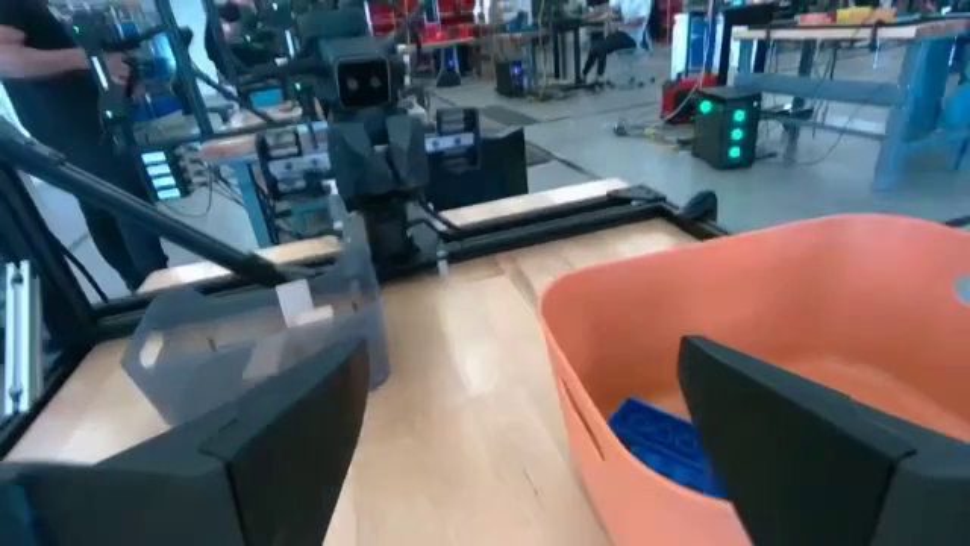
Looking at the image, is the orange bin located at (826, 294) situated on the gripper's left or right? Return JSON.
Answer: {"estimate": "right"}
